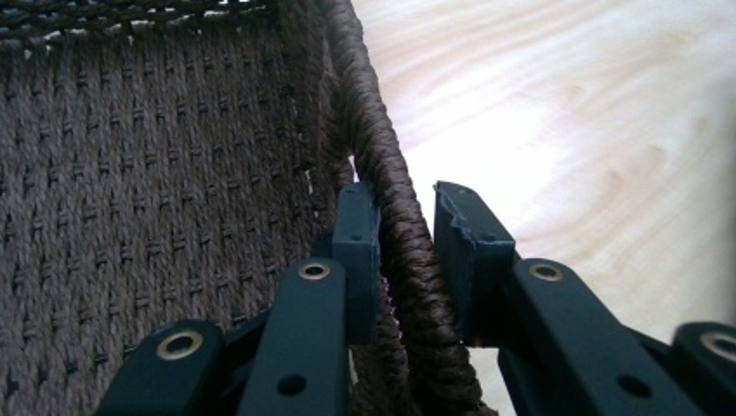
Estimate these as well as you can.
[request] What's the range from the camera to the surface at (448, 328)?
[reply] 8 centimetres.
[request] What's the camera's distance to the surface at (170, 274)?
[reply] 18 centimetres.
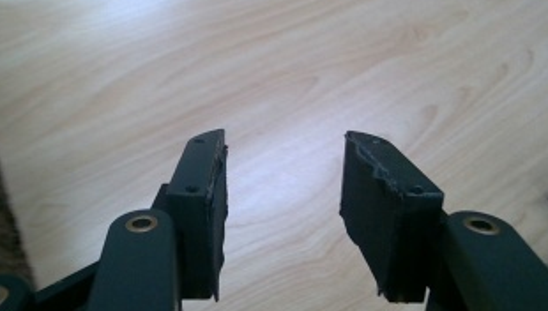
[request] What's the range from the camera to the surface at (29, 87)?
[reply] 24 centimetres.
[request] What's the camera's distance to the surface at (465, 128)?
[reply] 29 centimetres.
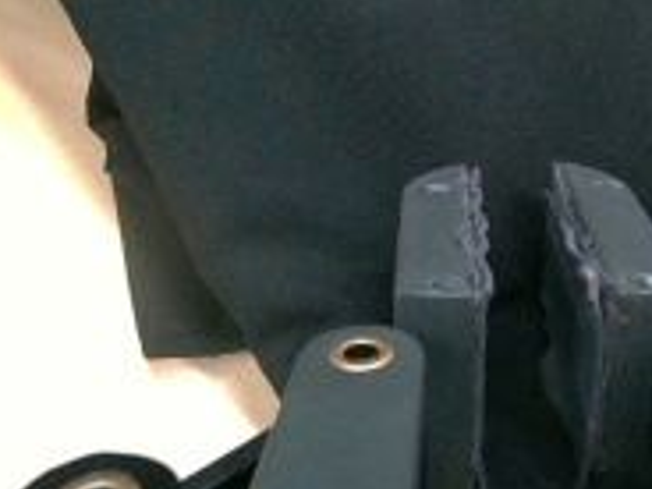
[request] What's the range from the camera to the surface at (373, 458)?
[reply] 6 centimetres.
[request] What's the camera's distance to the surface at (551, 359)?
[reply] 9 centimetres.
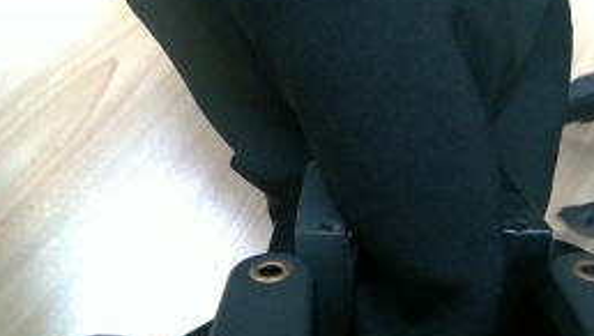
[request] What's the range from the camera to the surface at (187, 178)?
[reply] 20 centimetres.
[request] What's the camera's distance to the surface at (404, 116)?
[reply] 7 centimetres.
